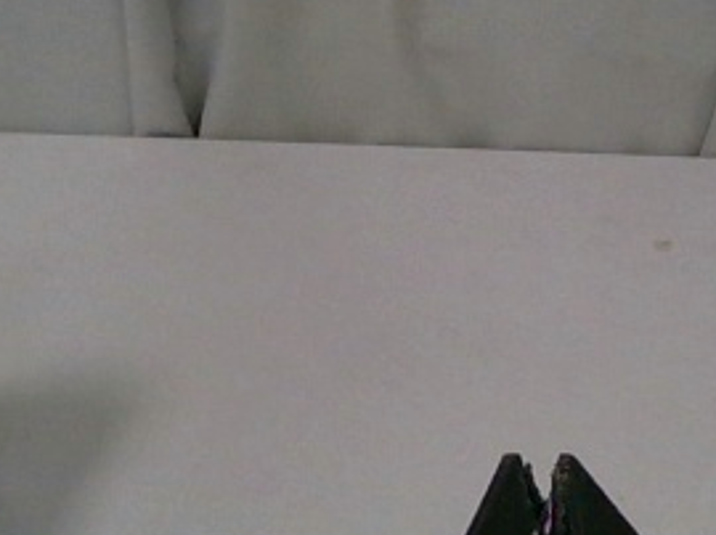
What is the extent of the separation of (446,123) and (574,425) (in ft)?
0.755

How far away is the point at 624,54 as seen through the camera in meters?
0.523

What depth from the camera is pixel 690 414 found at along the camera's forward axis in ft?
1.268

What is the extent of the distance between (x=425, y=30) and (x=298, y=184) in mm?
103

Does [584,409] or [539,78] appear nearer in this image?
[584,409]

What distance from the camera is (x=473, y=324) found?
441 millimetres

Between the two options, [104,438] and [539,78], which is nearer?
[104,438]

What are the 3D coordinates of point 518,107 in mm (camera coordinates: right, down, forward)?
(85, -85, 554)

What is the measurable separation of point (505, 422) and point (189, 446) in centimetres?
11.4

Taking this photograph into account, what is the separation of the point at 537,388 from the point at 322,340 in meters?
0.091

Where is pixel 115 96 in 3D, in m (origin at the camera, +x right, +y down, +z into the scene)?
(-0.132, -0.094, 0.584)

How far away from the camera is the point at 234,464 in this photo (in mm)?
374

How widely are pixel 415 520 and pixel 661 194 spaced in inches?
10.12

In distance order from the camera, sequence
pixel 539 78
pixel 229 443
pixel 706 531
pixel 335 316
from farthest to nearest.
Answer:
pixel 539 78, pixel 335 316, pixel 229 443, pixel 706 531

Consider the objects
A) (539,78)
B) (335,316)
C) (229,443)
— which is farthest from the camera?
(539,78)

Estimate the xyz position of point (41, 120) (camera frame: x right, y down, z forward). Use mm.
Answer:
(-177, -83, 602)

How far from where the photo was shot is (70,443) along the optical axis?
38.7 centimetres

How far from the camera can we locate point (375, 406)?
398mm

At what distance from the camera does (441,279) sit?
0.472 metres

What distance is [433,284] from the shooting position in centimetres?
46.8

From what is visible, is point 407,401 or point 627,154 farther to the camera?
point 627,154

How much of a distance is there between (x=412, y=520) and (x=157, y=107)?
0.318 metres

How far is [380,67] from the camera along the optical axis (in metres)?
0.549
